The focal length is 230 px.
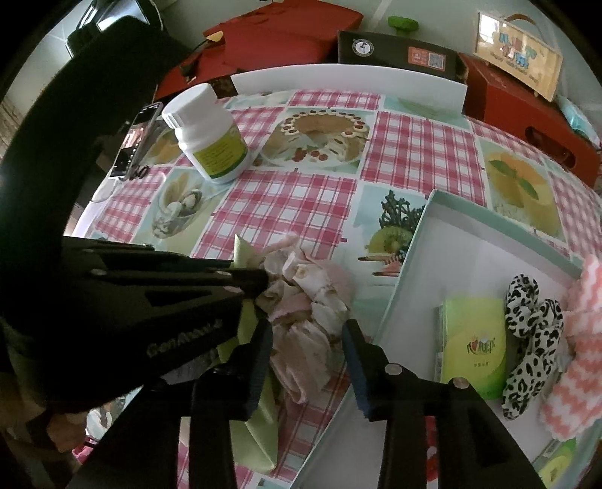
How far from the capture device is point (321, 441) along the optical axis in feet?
0.329

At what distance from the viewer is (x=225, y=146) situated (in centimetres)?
18.7

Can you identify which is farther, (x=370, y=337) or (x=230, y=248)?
(x=230, y=248)

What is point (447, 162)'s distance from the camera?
0.599 ft

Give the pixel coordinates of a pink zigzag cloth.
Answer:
(579,357)

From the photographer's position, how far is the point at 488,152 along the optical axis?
178mm

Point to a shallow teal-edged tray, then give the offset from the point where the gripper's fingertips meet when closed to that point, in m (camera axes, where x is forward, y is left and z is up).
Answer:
[470,263], offset (0.012, -0.123, 0.038)

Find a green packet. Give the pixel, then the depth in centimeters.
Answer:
[474,346], 9.9 centimeters

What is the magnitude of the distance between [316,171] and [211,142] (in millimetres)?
103

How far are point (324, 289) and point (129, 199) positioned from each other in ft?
1.047

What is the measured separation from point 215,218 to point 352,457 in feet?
0.749

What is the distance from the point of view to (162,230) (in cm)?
22.0

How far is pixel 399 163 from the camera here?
19.1 cm

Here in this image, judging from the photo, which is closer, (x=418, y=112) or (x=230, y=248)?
(x=230, y=248)

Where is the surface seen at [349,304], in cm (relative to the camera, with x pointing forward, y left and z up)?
(14.3, -2.8, -2.5)

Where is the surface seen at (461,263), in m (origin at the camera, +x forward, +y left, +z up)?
(0.143, -0.116, 0.001)

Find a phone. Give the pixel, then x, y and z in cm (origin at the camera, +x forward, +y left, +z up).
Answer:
(131, 143), at (29.5, 32.5, 22.9)

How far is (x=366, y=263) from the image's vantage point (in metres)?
0.161

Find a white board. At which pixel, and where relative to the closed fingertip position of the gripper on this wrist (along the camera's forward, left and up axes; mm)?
(339,79), offset (143, -52, 327)

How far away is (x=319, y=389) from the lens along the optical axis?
12.6cm

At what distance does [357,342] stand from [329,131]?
0.224m

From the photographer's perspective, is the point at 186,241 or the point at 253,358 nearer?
the point at 253,358

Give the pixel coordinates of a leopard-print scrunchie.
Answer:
(527,331)
